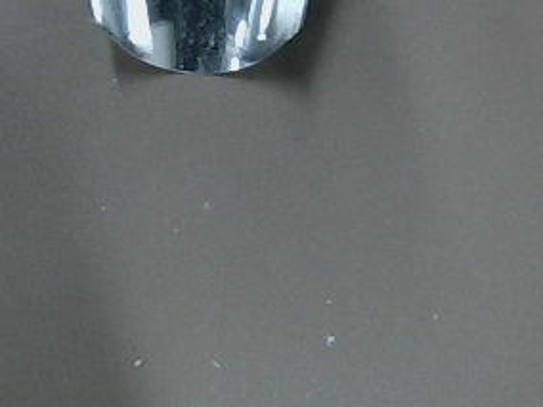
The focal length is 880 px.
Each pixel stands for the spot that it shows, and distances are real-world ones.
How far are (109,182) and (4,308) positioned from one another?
59 millimetres

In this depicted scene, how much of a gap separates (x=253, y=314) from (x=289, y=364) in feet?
0.07

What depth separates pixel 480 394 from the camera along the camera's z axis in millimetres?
320

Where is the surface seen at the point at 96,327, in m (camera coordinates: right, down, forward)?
(-0.063, 0.045, 0.312)

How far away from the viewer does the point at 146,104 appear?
31.1 cm

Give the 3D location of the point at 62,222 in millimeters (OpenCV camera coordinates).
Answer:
(-75, 7, 310)

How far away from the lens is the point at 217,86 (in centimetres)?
31.2

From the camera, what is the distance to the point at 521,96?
31.8 cm

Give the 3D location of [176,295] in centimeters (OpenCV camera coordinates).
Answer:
(-3.4, 3.3, 31.3)

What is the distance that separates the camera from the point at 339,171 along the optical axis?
0.32 metres

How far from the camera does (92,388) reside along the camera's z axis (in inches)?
12.30

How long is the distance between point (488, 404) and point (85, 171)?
0.541ft

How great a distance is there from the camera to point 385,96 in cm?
31.6

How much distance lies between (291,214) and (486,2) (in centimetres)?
10.0

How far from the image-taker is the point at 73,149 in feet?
1.02

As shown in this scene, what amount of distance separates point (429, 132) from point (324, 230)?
1.97 inches

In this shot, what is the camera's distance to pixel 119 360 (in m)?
0.31

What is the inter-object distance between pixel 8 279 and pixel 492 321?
172mm
